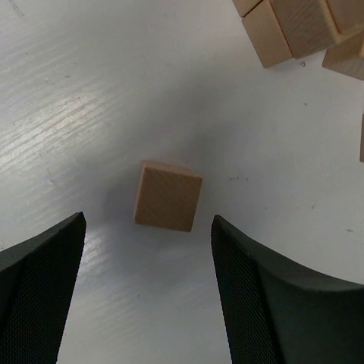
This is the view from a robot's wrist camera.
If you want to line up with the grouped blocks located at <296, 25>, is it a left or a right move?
Right, judging by the image.
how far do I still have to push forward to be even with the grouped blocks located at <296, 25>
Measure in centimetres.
5.2 cm ahead.
